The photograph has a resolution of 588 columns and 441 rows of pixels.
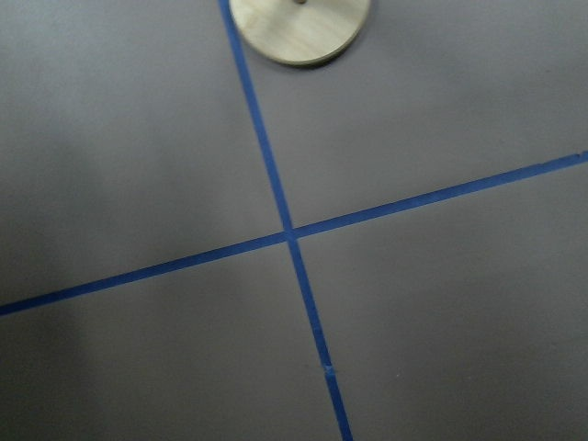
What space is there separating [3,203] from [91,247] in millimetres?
104

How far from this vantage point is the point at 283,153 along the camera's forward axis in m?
0.399

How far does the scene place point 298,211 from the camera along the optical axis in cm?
40.1

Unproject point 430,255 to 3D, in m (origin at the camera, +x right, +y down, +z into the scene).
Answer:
(0.124, 0.030, 0.391)

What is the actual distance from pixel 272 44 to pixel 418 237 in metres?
0.219

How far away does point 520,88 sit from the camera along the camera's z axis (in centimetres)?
37.4

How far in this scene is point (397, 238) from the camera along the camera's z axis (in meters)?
0.393

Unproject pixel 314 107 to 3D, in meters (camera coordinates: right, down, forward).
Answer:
(0.019, -0.106, 0.394)

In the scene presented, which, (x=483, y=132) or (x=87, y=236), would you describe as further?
(x=87, y=236)

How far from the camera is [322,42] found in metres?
0.380

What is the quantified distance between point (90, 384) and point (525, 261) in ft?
1.433

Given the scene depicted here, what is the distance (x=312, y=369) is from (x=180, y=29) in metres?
0.346

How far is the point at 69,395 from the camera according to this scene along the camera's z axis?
1.434 feet

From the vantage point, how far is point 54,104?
41.9 centimetres

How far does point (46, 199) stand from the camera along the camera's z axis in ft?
1.400

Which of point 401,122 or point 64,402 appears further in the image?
point 64,402

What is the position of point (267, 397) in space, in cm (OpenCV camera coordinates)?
(-2.6, 17.0, 41.5)

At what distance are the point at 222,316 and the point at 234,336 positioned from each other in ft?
0.075

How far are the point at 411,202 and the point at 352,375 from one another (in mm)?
172

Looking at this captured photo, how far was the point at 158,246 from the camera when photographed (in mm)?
417

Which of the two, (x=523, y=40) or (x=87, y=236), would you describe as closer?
(x=523, y=40)
